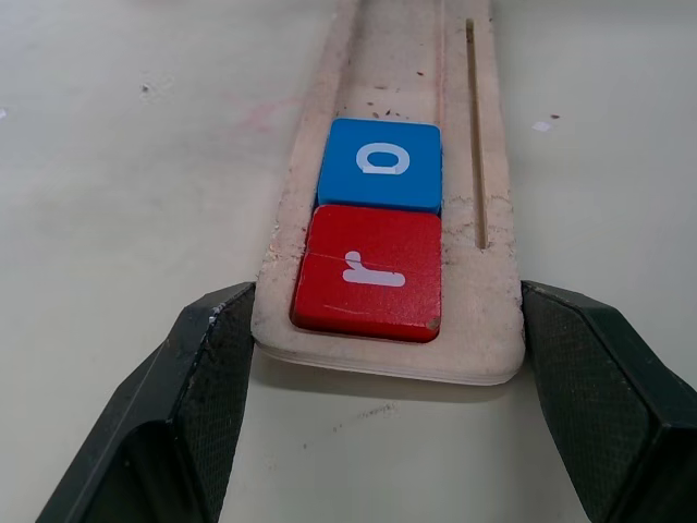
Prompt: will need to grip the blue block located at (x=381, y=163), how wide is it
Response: about 1.2 inches

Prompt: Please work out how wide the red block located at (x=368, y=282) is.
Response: about 1.2 inches

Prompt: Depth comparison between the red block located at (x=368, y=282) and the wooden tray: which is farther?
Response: the wooden tray

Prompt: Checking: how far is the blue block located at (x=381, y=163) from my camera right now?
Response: about 4.2 inches

